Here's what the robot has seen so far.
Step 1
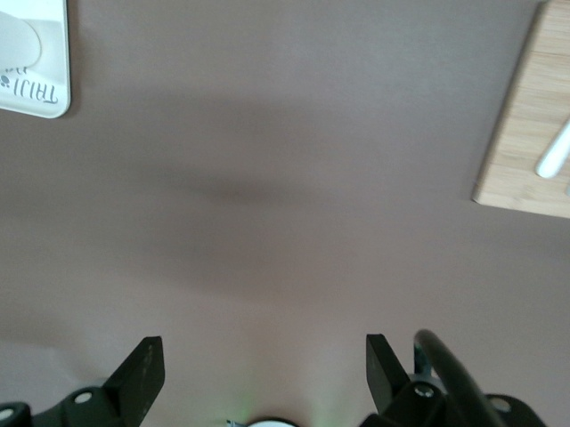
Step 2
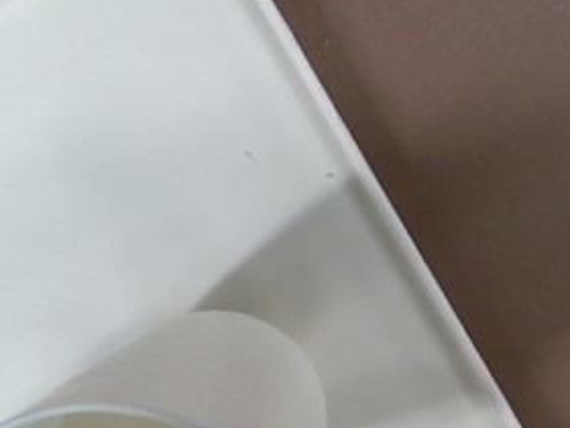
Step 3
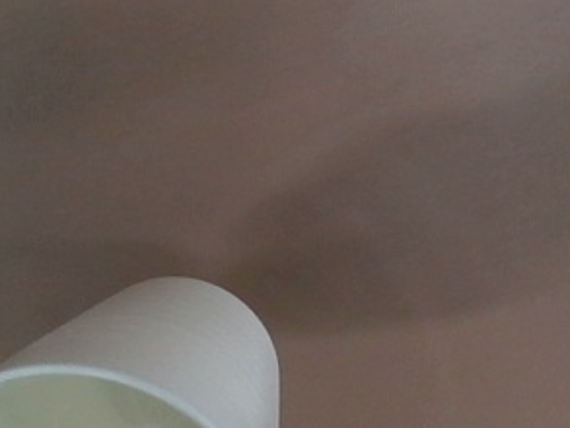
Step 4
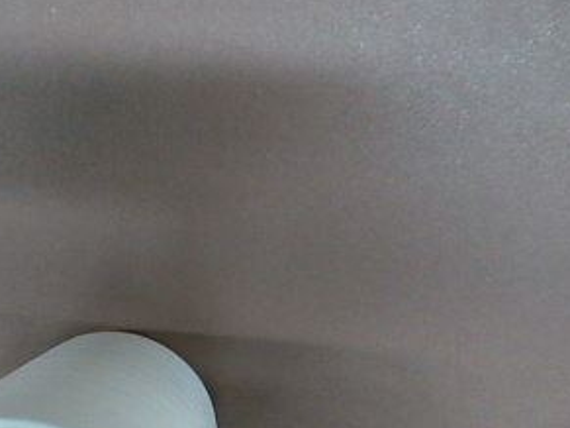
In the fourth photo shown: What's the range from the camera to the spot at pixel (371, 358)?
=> 20.2 cm
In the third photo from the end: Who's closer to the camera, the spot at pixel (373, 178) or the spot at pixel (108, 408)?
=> the spot at pixel (108, 408)
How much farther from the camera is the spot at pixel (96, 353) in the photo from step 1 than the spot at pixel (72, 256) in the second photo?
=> 39.8 cm
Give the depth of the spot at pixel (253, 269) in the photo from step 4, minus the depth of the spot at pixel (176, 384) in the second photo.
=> 4.4 cm
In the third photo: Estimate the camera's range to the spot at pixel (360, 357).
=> 28.1 cm
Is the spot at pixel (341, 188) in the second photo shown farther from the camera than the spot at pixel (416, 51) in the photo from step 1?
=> no
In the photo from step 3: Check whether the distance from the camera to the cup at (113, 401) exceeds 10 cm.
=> yes
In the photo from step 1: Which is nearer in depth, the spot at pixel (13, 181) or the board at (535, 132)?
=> the board at (535, 132)
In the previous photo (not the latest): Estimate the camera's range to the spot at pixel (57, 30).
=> 24.1 cm
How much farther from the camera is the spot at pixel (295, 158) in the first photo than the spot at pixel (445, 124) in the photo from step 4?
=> 27.7 cm
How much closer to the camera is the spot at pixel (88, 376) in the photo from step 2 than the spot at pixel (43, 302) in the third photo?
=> 10.9 cm
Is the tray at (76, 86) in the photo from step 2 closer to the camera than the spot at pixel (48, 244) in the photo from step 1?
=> yes
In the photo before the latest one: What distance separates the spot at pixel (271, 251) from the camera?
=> 26.7 cm
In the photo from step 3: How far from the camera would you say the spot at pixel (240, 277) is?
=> 27.0 cm
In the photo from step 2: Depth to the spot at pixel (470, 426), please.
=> 22.4 cm
